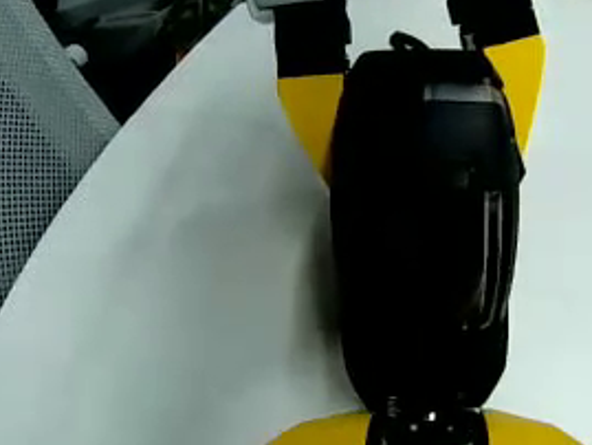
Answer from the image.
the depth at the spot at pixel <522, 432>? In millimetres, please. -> Around 85 millimetres.
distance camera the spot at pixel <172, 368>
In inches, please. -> Depth: 6.5 inches.
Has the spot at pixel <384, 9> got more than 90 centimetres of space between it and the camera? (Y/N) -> N.
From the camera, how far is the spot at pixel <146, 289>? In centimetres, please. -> Close to 19.5 centimetres.
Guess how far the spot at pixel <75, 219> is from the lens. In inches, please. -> Roughly 9.4 inches.
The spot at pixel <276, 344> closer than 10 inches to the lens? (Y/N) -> Y.
